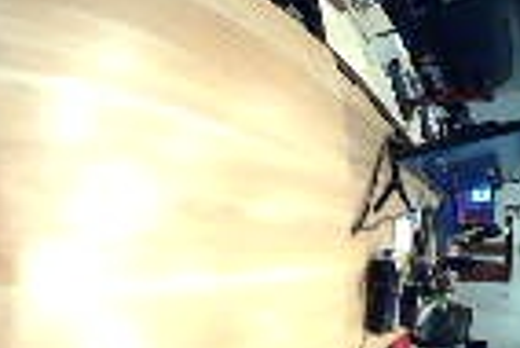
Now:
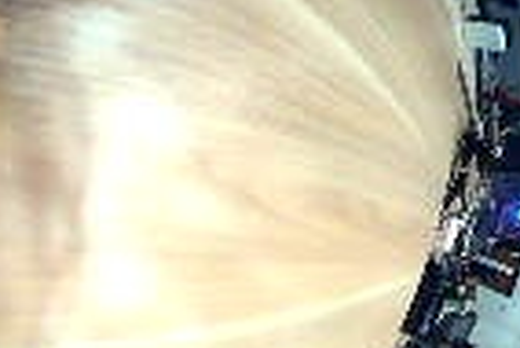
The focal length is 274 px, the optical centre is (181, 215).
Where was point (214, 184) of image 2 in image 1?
[80, 199]
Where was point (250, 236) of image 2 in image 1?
[110, 226]
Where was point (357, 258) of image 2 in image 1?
[222, 245]
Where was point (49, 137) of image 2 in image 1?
[1, 183]
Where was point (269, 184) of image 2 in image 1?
[116, 197]
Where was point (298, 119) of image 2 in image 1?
[131, 160]
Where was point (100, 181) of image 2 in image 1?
[23, 200]
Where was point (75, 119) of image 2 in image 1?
[11, 175]
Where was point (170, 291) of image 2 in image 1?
[64, 255]
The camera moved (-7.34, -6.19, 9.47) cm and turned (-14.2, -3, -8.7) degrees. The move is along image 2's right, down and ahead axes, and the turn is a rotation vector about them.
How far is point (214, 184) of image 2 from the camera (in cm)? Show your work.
Match in image 1: (80, 199)
Lens distortion: small
Corrected for the turn = (80, 199) rotated by (14.2, 3, 8.7) degrees = (100, 115)
Disparity in x = 100 - 214 = -114 px
Pixels from centre = 100 - 181 = -81 px
Depth = (focal length * move right - pixels from centre * move ahead) / disparity = (274 * (-7.34) - (-81) * 9.47) / (-114) = (-2011.16 - (-767.07)) / (-114) = -1244.09 / (-114) = 10.9 cm
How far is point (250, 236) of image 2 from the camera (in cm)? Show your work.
Match in image 1: (110, 226)
Lens distortion: small
Corrected for the turn = (110, 226) rotated by (14.2, 3, 8.7) degrees = (128, 148)
Disparity in x = 128 - 250 = -122 px
Pixels from centre = 128 - 181 = -53 px
Depth = (focal length * move right - pixels from centre * move ahead) / disparity = (274 * (-7.34) - (-53) * 9.47) / (-122) = (-2011.16 - (-501.91)) / (-122) = -1509.25 / (-122) = 12.4 cm
